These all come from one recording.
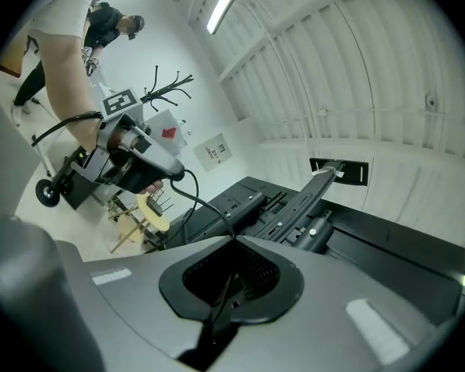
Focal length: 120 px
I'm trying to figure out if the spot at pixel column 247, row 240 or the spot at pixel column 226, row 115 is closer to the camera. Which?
The spot at pixel column 247, row 240.
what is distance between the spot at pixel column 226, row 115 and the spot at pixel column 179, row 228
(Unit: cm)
Approximately 218.9cm.
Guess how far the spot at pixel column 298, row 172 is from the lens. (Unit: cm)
Approximately 205.2cm.
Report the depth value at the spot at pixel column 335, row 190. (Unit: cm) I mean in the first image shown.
Approximately 151.3cm.
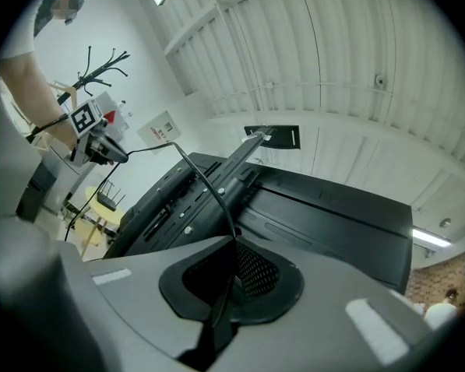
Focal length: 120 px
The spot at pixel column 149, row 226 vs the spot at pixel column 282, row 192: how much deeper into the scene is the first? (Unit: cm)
Approximately 5.8cm.
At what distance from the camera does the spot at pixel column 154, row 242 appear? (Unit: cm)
Approximately 25.7cm.
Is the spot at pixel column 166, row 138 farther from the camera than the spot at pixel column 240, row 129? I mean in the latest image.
No.
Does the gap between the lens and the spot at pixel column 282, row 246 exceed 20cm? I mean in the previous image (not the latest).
No.
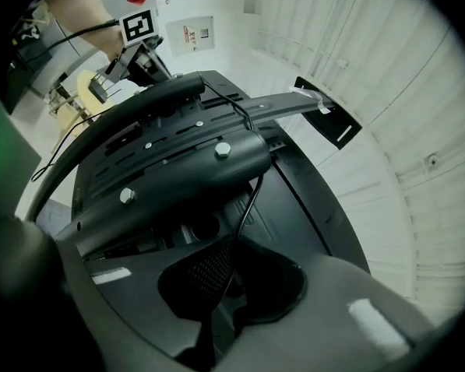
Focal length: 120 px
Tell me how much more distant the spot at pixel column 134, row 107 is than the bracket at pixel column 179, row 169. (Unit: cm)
Approximately 6.2cm.
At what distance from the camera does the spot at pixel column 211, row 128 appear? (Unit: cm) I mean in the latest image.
Approximately 16.7cm.
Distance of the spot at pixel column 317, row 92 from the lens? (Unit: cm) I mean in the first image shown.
Approximately 95.6cm.
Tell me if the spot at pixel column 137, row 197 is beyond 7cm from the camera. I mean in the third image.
Yes.
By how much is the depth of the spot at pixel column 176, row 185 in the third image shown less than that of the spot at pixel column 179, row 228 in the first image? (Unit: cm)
56.0cm.
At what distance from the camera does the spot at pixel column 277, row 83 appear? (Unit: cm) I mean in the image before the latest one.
Approximately 105.5cm.
